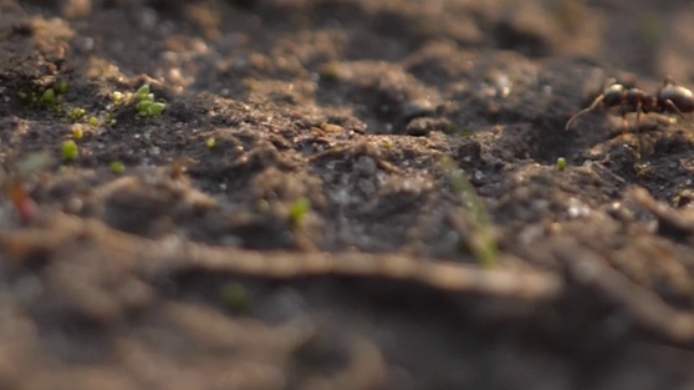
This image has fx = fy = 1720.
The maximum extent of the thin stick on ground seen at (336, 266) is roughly 23 mm.
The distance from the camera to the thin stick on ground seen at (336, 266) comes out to 82 mm.
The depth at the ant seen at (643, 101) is 98 mm.
